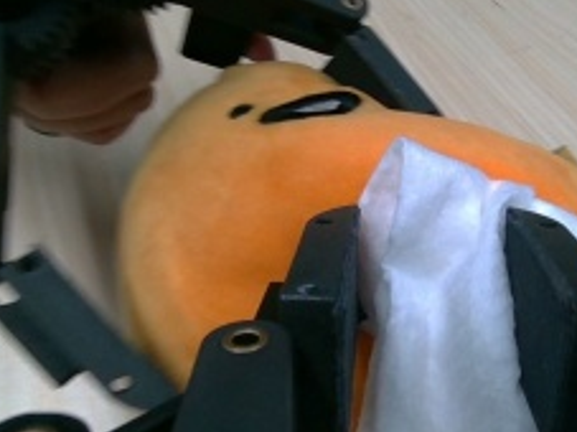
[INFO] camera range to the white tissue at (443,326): 8.1 cm
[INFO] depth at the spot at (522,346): 7.6 cm
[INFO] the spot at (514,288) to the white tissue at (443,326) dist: 1.2 cm
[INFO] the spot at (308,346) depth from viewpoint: 6.9 cm
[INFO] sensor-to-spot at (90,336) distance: 10.5 cm
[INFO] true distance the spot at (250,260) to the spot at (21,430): 5.1 cm
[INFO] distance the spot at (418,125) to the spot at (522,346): 4.7 cm
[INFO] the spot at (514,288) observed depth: 8.0 cm
